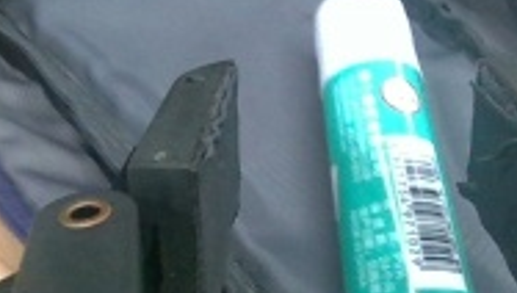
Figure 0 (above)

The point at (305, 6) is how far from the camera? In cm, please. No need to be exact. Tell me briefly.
Estimated at 18 centimeters.

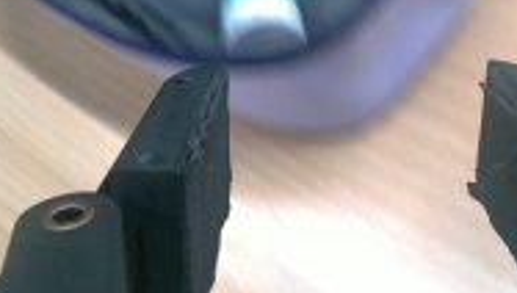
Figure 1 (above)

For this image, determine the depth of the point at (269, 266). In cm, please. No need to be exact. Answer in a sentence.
The depth is 17 centimeters.

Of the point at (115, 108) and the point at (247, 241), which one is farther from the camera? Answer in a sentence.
The point at (115, 108) is the farther one.

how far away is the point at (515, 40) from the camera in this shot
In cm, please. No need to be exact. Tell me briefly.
Looks like 20 centimeters.

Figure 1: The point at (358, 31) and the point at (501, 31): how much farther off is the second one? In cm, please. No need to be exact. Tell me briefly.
Estimated 4 centimeters.

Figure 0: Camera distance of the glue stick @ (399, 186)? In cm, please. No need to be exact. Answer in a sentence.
It's roughly 12 centimeters from the lens.

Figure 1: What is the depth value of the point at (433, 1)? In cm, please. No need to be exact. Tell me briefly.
Depth: 19 centimeters.

